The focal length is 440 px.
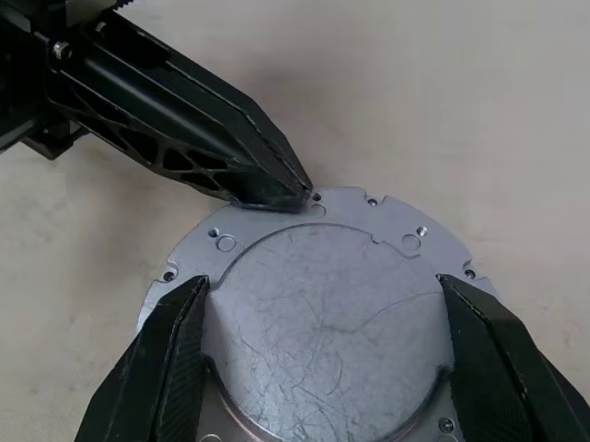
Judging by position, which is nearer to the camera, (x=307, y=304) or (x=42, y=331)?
(x=307, y=304)

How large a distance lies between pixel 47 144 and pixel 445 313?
11.6 cm

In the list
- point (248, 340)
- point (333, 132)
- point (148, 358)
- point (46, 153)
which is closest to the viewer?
point (148, 358)

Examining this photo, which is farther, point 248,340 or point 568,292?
point 568,292

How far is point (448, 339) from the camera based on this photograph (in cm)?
9.6

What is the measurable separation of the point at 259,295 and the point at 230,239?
19 millimetres

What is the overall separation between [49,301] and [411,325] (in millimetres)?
109

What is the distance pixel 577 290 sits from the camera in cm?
14.1

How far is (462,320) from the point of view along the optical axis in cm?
9.2

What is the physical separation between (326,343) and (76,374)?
7.7 cm

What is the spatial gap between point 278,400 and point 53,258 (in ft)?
0.32

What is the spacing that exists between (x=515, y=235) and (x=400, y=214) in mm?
57

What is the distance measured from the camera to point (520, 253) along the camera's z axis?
5.79 inches

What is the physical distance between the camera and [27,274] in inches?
5.44

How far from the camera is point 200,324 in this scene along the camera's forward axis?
0.10 metres

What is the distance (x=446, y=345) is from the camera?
9.5 centimetres

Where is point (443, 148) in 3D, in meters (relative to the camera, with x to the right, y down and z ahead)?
(0.057, -0.028, 0.172)

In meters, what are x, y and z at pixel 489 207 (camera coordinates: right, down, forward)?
(0.068, -0.005, 0.157)

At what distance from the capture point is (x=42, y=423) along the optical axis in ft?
0.38

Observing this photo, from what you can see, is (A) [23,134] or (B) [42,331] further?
(B) [42,331]

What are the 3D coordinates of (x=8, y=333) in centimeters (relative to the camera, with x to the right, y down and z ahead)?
(-8.7, 3.4, 12.7)

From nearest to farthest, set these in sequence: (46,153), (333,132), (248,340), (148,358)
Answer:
(148,358)
(248,340)
(46,153)
(333,132)

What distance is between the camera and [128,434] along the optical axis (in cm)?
6.1
